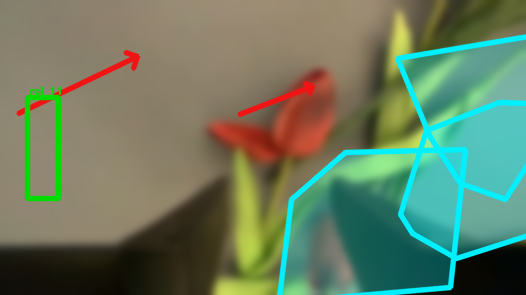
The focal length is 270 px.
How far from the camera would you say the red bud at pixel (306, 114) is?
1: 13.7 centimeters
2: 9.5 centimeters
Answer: 1
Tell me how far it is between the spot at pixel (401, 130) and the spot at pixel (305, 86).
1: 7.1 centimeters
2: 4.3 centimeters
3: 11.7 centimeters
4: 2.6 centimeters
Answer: 1
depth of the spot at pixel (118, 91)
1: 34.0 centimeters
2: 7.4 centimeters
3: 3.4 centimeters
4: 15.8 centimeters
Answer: 4
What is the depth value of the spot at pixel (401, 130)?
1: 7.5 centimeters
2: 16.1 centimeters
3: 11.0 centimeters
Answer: 2
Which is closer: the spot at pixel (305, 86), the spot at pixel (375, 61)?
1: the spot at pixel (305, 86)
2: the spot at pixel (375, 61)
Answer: 1
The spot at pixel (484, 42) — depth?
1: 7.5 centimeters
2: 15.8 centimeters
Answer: 2
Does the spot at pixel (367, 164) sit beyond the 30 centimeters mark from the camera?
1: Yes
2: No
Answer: 2
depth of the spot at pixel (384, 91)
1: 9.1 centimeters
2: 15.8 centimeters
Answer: 2
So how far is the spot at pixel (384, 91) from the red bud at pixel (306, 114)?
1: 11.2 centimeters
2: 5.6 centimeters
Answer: 2
